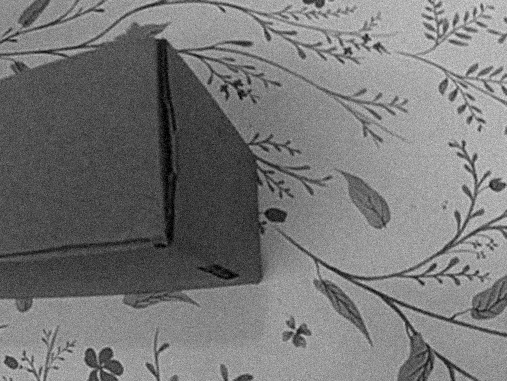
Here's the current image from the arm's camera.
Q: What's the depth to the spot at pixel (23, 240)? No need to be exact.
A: Roughly 4 inches from the viewpoint.
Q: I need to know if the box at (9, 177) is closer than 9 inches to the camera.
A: Yes.
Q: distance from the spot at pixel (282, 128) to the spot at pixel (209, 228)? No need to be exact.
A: Just about 3 inches.
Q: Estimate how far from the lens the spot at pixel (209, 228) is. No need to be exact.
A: Estimated at 5 inches.
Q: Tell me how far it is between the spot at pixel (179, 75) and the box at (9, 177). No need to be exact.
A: About 2 inches apart.
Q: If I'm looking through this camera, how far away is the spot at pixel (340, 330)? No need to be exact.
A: The depth is 7 inches.
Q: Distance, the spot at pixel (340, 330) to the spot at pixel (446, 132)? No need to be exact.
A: They're about 3 inches apart.
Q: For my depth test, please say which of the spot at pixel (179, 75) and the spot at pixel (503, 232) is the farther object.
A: the spot at pixel (503, 232)
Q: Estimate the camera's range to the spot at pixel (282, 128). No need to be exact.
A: The camera is 8 inches from the spot at pixel (282, 128).
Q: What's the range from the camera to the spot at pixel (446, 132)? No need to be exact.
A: I'd estimate 7 inches.
